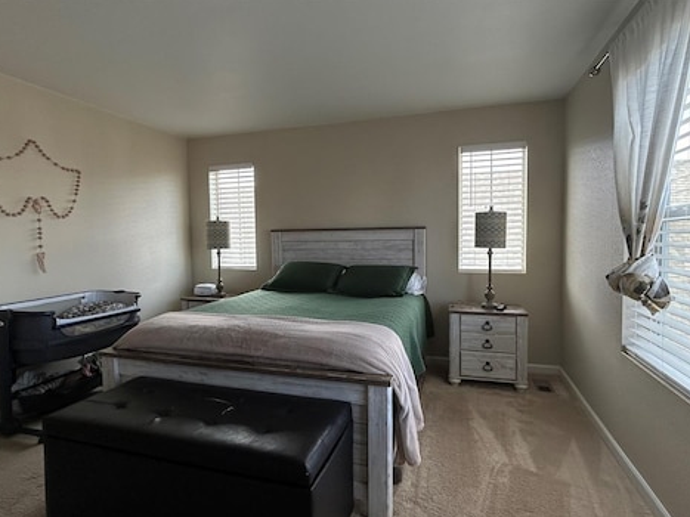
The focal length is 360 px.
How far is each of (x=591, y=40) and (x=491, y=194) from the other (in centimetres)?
135

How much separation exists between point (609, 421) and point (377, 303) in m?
1.53

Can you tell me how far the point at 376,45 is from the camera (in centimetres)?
215

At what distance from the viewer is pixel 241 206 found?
13.3 ft

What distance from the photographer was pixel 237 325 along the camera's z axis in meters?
1.88

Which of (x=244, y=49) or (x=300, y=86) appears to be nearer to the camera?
(x=244, y=49)

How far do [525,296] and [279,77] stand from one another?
8.86ft

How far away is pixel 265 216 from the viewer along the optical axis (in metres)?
3.94

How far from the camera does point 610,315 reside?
211 centimetres

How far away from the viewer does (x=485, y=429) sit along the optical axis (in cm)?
230

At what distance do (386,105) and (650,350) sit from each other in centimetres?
252

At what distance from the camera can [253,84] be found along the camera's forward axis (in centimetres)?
270

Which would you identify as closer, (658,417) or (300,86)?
(658,417)

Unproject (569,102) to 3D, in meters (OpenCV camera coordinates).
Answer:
(1.79, -1.24, 2.90)

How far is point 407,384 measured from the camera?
1.71 metres

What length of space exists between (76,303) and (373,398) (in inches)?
102

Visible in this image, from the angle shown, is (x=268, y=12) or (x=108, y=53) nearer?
(x=268, y=12)

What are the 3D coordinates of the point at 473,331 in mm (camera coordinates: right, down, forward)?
(1031, 588, 2911)

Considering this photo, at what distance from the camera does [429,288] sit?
11.3ft

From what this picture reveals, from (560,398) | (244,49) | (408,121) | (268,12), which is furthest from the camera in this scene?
(408,121)

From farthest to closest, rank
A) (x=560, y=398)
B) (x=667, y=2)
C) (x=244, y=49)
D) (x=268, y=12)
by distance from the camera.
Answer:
(x=560, y=398) > (x=244, y=49) > (x=268, y=12) > (x=667, y=2)

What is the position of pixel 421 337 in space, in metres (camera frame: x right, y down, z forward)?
(0.60, 0.62, 2.84)

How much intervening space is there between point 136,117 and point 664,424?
169 inches
